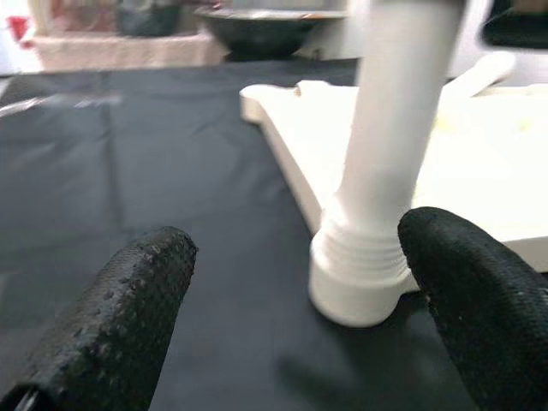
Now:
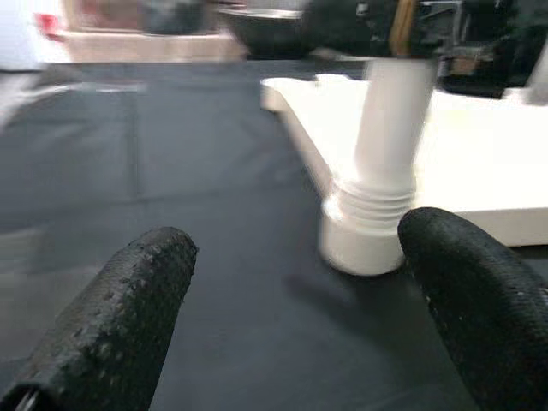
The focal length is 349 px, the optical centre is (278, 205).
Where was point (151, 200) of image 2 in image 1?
[131, 229]
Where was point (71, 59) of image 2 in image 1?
[43, 67]
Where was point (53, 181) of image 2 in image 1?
[24, 212]
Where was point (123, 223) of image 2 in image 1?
[102, 259]
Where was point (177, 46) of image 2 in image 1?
[155, 50]
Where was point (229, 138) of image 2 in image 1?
[212, 153]
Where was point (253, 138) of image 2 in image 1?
[237, 152]
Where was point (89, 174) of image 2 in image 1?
[64, 201]
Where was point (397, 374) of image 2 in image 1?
out of view
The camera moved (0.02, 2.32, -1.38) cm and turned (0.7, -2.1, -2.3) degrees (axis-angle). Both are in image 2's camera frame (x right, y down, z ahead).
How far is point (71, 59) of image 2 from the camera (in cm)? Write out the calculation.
In image 1: (43, 67)
Lens distortion: small
With the camera's turn undone = (43, 67) rotated by (-0.7, 2.1, 2.3) degrees = (68, 66)
Disparity in y = 66 - 59 = 7 px, too small to triangulate
Estimated depth ≈ 101.0 cm
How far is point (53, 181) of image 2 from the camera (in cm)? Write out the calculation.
In image 1: (24, 212)
Lens distortion: small
With the camera's turn undone = (24, 212) rotated by (-0.7, 2.1, 2.3) degrees = (43, 206)
Disparity in y = 206 - 181 = 25 px
Pixels from centre = 206 - 205 = 1 px
Depth = (focal length · move down - pixels from centre · move ahead) / disparity = (349 · 2.32 - 1 · (-1.38)) / 25 = (809.68 - (-1.38)) / 25 = 811.06 / 25 = 32.4 cm
